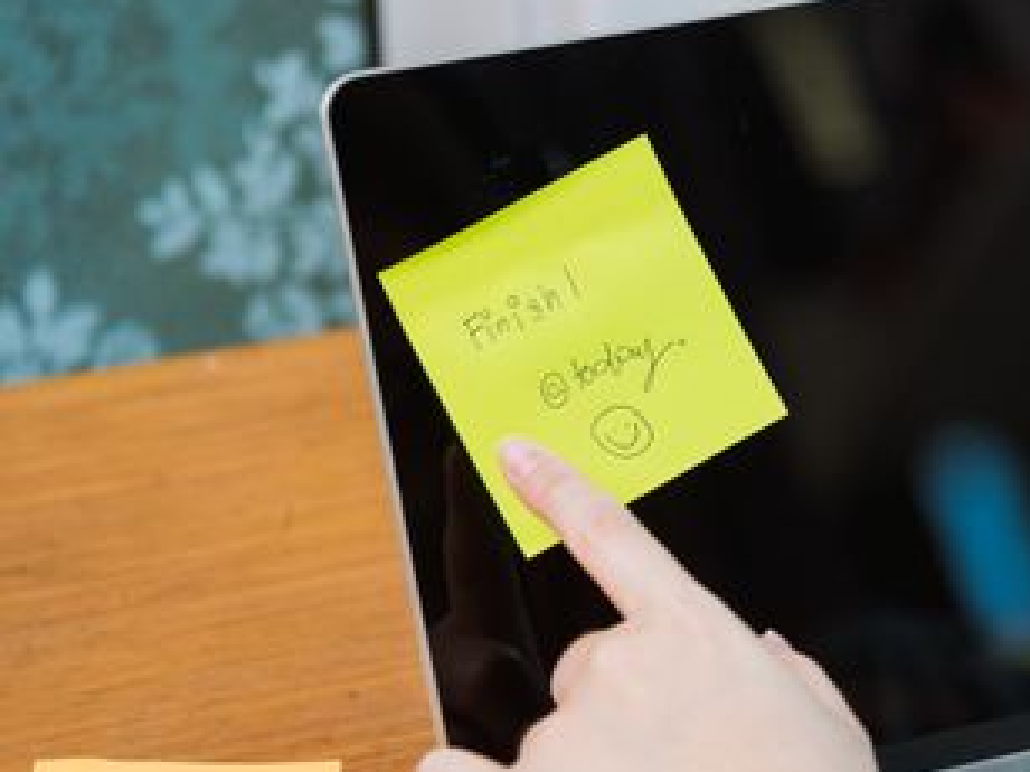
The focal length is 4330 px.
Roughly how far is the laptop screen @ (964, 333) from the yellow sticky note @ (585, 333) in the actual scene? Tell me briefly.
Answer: It comes to 10.3 centimetres.
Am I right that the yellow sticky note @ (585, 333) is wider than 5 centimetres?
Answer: yes
